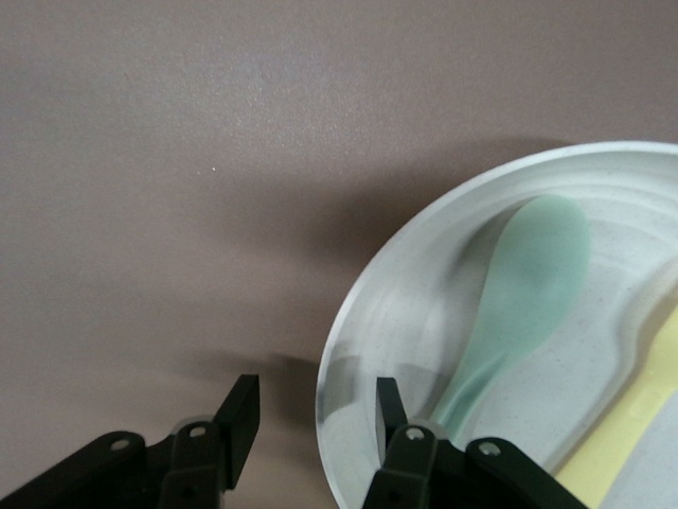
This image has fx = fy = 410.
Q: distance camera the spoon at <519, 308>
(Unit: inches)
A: 6.1
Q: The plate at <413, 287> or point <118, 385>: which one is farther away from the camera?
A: point <118, 385>
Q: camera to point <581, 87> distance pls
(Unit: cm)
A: 15.4
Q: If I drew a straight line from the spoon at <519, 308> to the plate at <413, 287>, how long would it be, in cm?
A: 4.0
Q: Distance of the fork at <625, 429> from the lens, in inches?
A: 6.8
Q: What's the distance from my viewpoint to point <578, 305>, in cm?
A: 16.8
